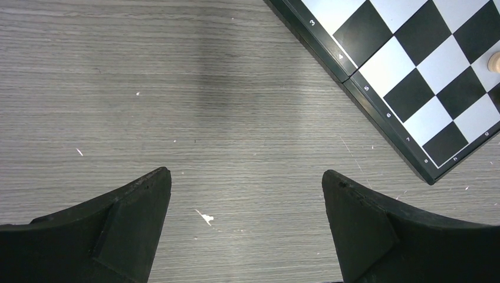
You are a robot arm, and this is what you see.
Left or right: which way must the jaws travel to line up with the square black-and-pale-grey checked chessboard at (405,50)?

right

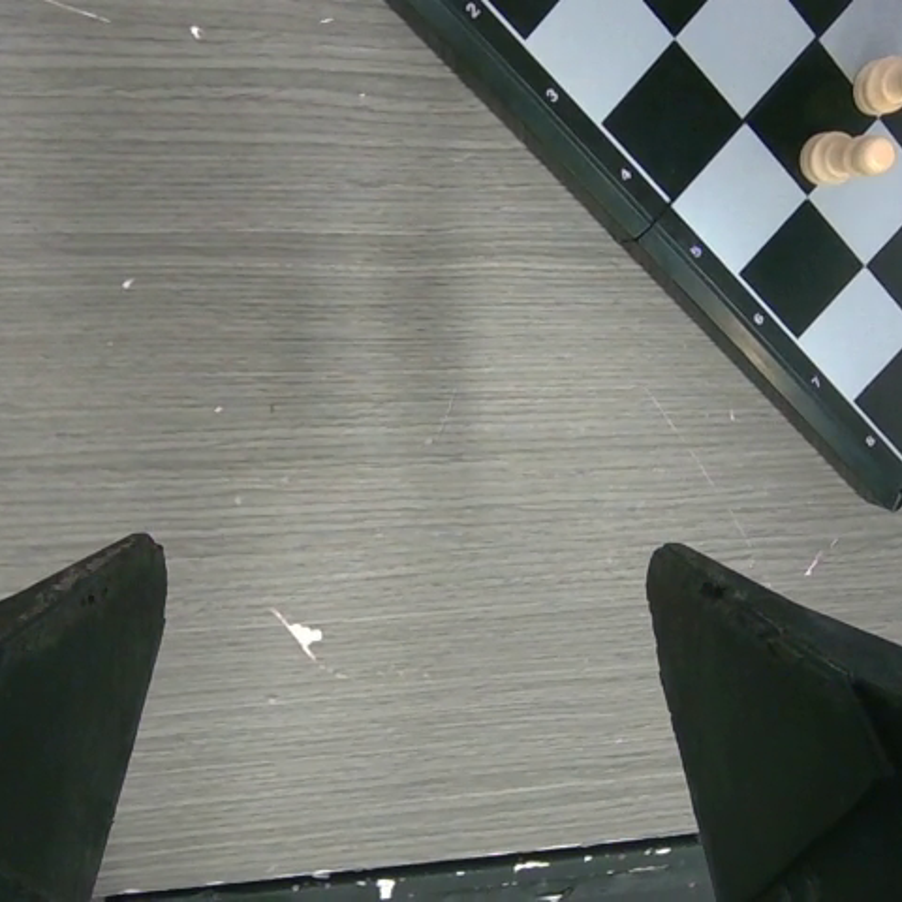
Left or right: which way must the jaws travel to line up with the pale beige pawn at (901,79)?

right

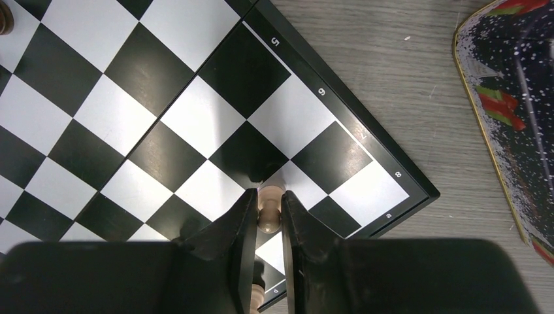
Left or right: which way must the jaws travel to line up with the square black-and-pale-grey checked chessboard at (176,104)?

left

